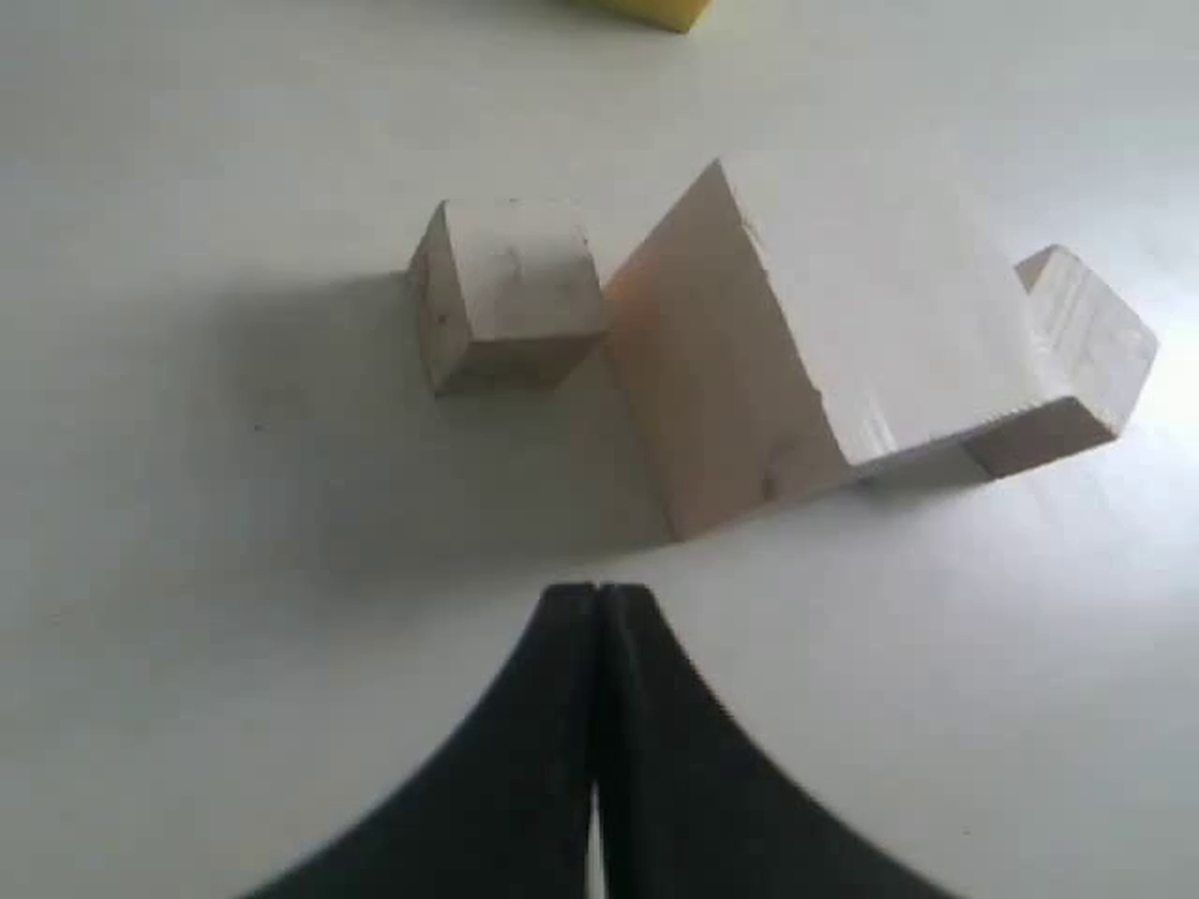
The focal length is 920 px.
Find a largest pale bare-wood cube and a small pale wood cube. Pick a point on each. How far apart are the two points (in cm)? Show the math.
Largest pale bare-wood cube: pixel (821, 323), depth ≈ 21.0 cm
Small pale wood cube: pixel (501, 276), depth ≈ 23.0 cm
Gap across the image ≈ 7.6 cm
Depth gap = 23.0 - 21.0 = 2.0 cm
Straight-line distance = √(gap across the image² + depth gap²) = √(7.6² + 2.0²) = 7.9 cm
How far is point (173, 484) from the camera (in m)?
0.22
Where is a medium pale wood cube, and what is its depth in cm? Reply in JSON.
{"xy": [1106, 347], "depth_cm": 29.5}
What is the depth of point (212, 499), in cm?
22.2
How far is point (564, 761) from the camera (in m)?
0.08
